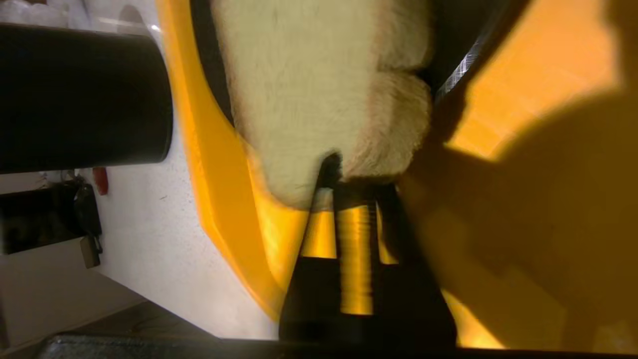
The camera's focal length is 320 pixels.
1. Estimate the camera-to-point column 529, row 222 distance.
10.8 cm.
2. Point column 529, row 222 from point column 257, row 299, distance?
17.6 cm.
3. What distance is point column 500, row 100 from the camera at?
10.6 cm.
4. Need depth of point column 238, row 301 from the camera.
25.8 cm.
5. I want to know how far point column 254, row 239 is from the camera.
23.2 cm.
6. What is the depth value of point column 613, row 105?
8.7 cm.
